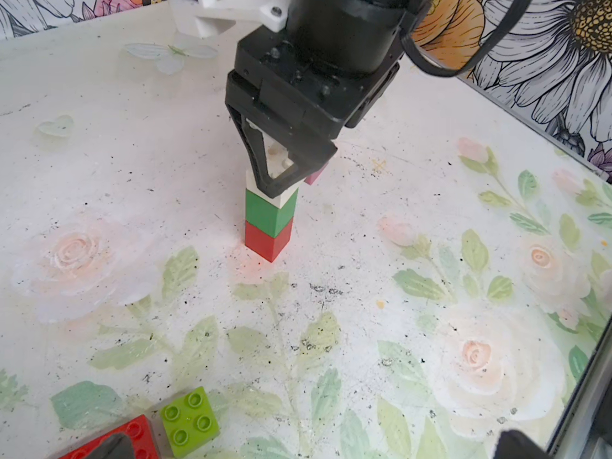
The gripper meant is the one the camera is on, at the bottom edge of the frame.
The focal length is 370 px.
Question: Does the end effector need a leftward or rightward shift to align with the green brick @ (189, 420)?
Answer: Confirmed: left.

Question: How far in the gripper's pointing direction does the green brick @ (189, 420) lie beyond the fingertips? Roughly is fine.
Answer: 4 inches or so.

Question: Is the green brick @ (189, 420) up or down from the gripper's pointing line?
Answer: It's down.

